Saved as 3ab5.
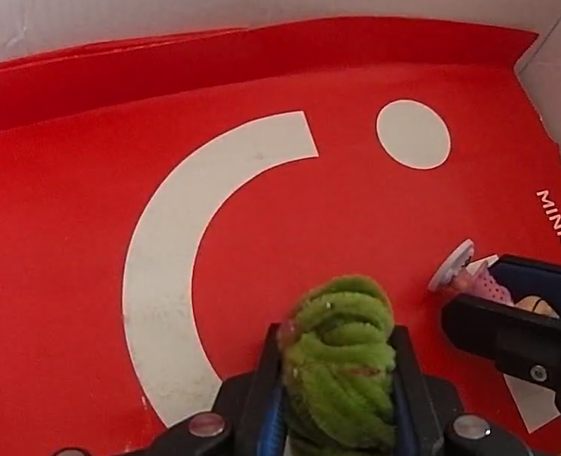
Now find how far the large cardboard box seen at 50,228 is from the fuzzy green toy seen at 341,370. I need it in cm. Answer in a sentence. As the crow flies, the fuzzy green toy seen at 341,370 to the large cardboard box seen at 50,228 is 9.6 cm.
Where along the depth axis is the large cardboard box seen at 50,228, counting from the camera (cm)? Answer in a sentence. In this image, the depth of the large cardboard box seen at 50,228 is roughly 13.0 cm.
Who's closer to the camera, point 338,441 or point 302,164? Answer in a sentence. Of point 338,441 and point 302,164, nearest the camera position is point 338,441.
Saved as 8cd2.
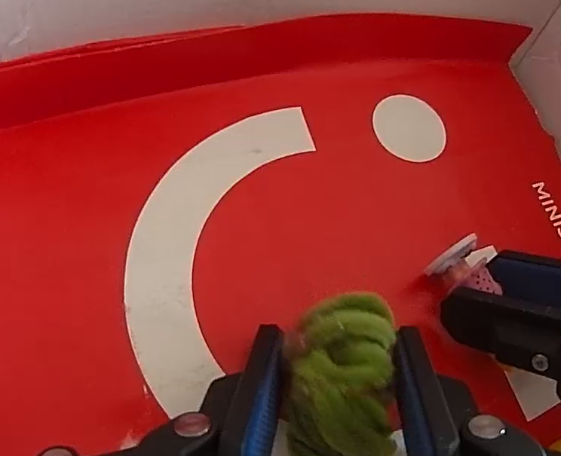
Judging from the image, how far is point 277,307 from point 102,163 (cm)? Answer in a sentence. As the crow flies, point 277,307 to point 102,163 is 7.4 cm.
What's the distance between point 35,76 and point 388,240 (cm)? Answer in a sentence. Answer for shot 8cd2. A straight line from point 35,76 to point 388,240 would be 13.1 cm long.
